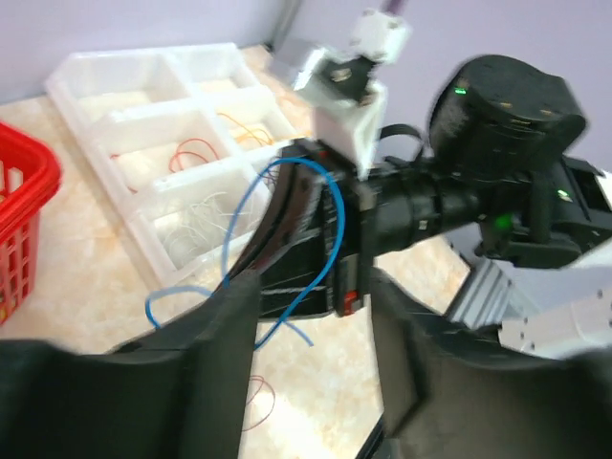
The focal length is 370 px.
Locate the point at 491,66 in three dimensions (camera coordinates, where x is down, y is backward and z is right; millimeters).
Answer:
(-90, -203, 99)

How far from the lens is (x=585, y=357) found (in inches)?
1.34

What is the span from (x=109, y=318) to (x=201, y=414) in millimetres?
454

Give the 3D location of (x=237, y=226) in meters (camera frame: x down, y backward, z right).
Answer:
(-0.006, -0.592, -0.116)

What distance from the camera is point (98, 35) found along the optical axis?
0.57 meters

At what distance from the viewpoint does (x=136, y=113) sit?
1.727ft

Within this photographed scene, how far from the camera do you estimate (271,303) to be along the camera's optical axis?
23.3 cm

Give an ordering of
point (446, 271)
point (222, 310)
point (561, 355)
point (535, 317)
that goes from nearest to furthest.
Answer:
1. point (222, 310)
2. point (561, 355)
3. point (535, 317)
4. point (446, 271)

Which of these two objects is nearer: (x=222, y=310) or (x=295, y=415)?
(x=222, y=310)

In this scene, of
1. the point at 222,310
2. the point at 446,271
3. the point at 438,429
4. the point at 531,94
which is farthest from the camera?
the point at 446,271

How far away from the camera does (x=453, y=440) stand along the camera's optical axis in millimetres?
64

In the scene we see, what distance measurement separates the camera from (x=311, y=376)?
542mm

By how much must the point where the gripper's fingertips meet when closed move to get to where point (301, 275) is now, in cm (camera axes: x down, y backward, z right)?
(0.9, -7.7, -0.7)

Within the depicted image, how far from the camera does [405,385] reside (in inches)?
3.41

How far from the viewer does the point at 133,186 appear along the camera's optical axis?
0.55m

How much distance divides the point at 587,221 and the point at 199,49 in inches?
25.34

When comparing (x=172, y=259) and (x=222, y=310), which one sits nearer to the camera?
(x=222, y=310)

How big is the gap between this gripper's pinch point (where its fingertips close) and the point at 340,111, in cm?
9.1

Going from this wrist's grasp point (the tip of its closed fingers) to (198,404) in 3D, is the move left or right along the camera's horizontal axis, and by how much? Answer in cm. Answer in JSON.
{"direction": "left", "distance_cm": 2.3}

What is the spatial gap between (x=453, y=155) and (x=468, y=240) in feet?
2.31

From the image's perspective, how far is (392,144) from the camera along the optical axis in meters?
0.86

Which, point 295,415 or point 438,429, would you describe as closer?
point 438,429

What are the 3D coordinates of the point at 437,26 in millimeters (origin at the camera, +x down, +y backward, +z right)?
(-382, -694, 237)

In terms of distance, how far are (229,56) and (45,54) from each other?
0.978ft

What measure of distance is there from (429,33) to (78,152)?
0.65 meters

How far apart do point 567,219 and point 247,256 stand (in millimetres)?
209

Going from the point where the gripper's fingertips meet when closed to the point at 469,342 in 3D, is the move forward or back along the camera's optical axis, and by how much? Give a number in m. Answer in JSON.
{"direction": "back", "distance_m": 0.073}
